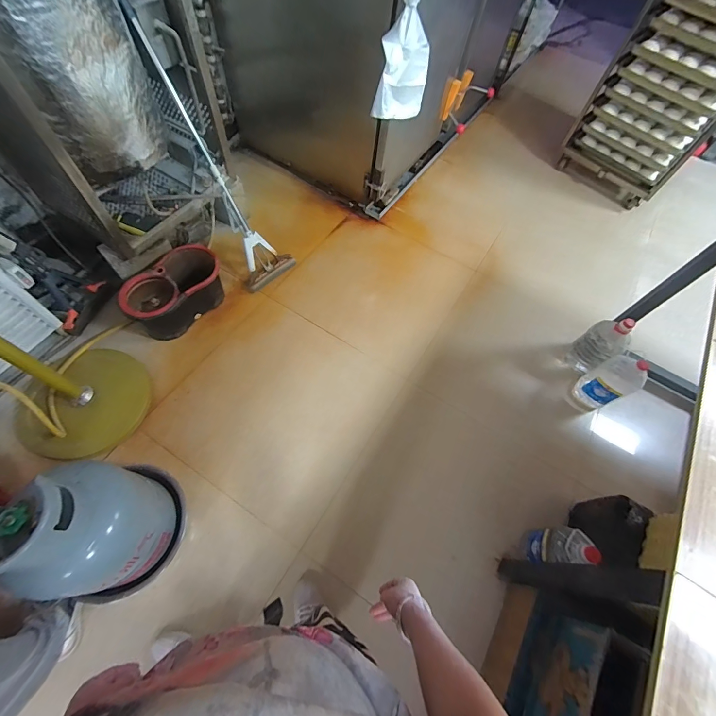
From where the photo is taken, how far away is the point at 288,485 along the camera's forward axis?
4.425 feet

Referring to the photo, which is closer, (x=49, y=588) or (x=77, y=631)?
(x=49, y=588)

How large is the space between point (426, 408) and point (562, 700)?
923mm

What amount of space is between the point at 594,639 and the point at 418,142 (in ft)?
7.69

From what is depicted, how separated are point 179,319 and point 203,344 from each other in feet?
0.49

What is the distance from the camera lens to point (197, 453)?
1408 mm

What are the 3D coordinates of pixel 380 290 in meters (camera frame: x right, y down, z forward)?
(0.122, -0.363, 1.881)

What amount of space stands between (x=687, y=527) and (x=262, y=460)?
1254 millimetres

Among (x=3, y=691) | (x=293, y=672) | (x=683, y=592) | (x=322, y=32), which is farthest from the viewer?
(x=322, y=32)

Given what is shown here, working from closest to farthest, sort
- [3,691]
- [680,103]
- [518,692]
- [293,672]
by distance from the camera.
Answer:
[293,672]
[3,691]
[518,692]
[680,103]

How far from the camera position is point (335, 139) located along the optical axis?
1.92m

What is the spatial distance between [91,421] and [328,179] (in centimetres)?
176.8

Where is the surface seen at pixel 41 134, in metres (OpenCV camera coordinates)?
(-0.944, -0.666, 1.039)

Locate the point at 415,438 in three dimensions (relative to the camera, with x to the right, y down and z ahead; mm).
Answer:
(238, 333, 1442)

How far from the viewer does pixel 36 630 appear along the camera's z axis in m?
0.94

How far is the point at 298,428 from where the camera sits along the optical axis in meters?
1.47

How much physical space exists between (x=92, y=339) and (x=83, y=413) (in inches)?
15.25

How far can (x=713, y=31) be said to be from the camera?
173.5 cm

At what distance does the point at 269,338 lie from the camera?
5.486 ft

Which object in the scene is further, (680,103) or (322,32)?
(680,103)

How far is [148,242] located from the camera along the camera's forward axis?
150.3cm

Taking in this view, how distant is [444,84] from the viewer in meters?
1.96

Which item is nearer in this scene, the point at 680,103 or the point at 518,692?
the point at 518,692
